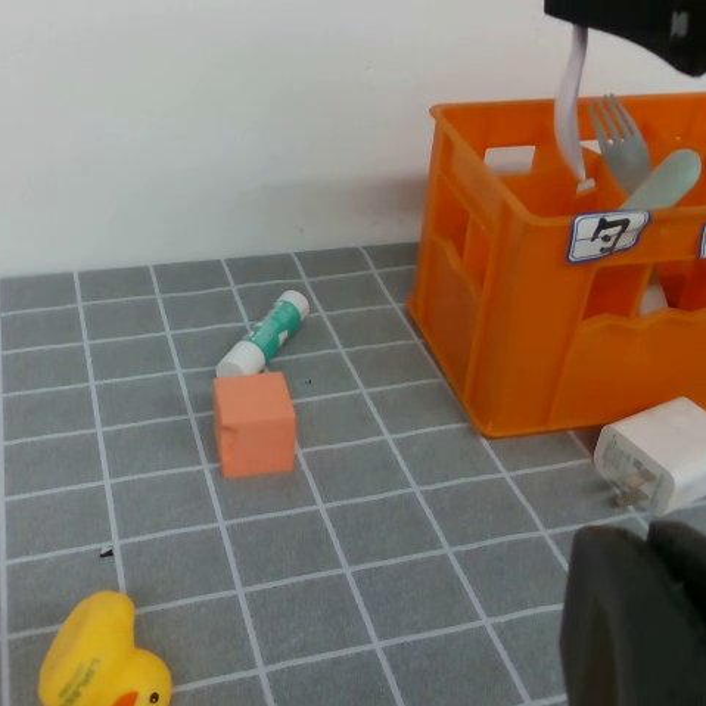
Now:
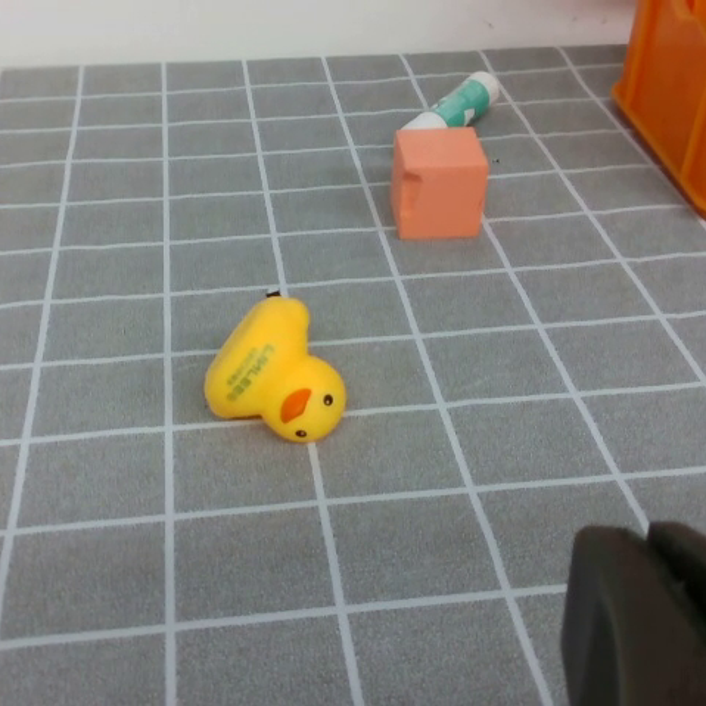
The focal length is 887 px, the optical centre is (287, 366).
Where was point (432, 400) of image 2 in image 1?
[253, 664]
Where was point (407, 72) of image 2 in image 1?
[228, 282]
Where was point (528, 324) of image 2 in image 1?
[337, 568]
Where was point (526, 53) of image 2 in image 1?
[335, 255]
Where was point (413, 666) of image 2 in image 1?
out of view
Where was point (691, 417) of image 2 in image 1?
[473, 661]
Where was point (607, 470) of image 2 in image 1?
out of view
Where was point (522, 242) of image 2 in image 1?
[332, 473]
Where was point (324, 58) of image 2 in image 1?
[152, 266]
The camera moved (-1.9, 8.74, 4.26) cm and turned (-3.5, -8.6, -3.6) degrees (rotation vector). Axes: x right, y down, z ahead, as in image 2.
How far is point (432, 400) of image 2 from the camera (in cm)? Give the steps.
Same point in image 1: (253, 664)
Lens distortion: small
Without the rotation = (253, 664) rotated by (3.5, 8.6, 3.6) degrees = (369, 607)
Parallax in y = 607 - 400 = 207 px
Pixels from centre = 607 - 366 = 241 px
Depth = (focal length * move down - pixels from centre * move ahead) / parallax = (887 * 8.74 - 241 * 4.26) / 207 = (7752.38 - 1026.66) / 207 = 6725.72 / 207 = 32.5 cm
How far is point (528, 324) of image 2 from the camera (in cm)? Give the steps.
Same point in image 1: (337, 568)
Lens distortion: small
Without the rotation = (337, 568) rotated by (3.5, 8.6, 3.6) degrees = (460, 522)
Parallax in y = 522 - 324 = 198 px
Pixels from centre = 522 - 366 = 156 px
Depth = (focal length * move down - pixels from centre * move ahead) / parallax = (887 * 8.74 - 156 * 4.26) / 198 = (7752.38 - 664.56) / 198 = 7087.82 / 198 = 35.8 cm
